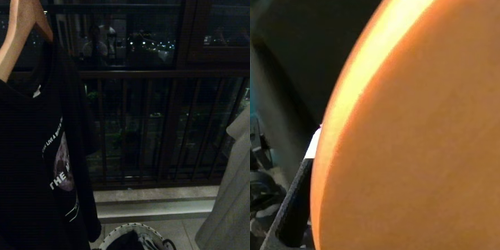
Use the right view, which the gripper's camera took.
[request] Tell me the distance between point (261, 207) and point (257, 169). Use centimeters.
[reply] It comes to 7.1 centimeters.
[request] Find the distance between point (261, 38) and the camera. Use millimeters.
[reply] 443 millimeters from the camera.
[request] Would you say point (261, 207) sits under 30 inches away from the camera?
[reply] Yes
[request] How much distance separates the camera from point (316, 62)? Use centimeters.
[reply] Its depth is about 45.9 centimeters.
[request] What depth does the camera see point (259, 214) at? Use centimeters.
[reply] 63.3 centimeters from the camera.
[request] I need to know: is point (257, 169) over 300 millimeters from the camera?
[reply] Yes
